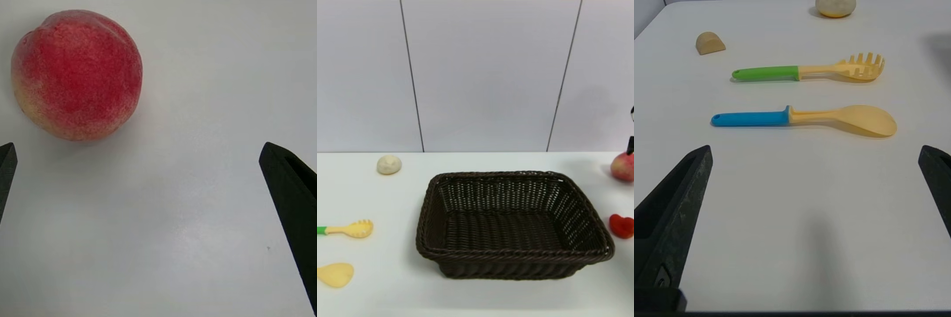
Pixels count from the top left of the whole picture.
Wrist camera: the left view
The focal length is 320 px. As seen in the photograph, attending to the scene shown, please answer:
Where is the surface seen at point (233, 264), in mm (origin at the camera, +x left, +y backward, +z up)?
(-56, -252, -81)

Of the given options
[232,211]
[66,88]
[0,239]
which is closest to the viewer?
[66,88]

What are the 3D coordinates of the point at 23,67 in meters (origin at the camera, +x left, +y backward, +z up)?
(0.068, -0.154, 0.046)

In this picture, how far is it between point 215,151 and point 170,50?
0.268ft

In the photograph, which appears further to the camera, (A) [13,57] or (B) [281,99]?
(B) [281,99]

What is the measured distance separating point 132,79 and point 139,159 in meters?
0.08

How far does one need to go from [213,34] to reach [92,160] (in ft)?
0.43

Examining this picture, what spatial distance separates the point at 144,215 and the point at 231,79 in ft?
0.40

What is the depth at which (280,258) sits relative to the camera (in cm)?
26.0

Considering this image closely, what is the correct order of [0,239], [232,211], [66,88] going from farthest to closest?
[232,211]
[0,239]
[66,88]

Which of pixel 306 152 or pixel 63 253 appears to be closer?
pixel 63 253

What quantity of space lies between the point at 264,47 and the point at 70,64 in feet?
0.56

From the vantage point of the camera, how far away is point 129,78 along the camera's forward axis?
0.527ft

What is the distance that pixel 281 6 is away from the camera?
26.4cm

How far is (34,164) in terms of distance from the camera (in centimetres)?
21.9

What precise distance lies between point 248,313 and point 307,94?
0.575 ft

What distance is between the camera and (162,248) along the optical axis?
0.784 feet

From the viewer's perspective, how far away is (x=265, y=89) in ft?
0.85

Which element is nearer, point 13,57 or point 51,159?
point 13,57

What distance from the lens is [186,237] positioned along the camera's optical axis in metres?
0.24

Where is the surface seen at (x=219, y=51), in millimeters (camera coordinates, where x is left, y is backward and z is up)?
(-45, -251, 80)

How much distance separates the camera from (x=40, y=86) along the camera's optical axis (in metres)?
0.15

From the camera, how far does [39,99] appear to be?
0.15 m
